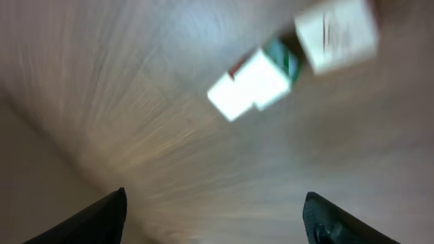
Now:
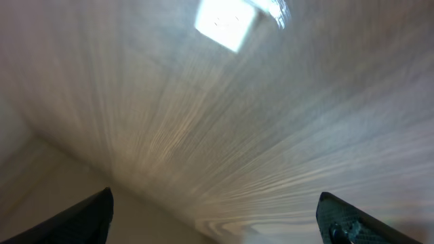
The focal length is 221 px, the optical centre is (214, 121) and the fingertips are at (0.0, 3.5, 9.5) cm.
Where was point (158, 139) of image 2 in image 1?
[136, 148]
